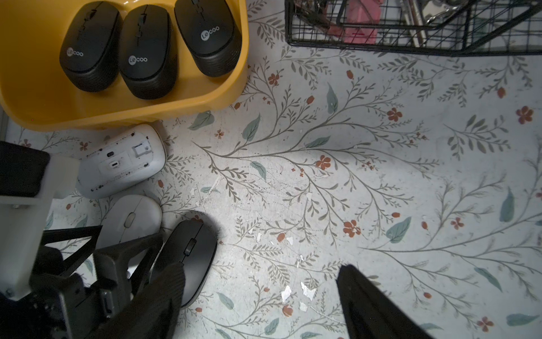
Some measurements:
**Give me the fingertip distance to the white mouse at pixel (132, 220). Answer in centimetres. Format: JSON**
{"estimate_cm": 18.8}

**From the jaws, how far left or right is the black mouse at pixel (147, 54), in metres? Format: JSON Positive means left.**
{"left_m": 0.125}

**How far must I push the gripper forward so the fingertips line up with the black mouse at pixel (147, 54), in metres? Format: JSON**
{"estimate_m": 0.169}

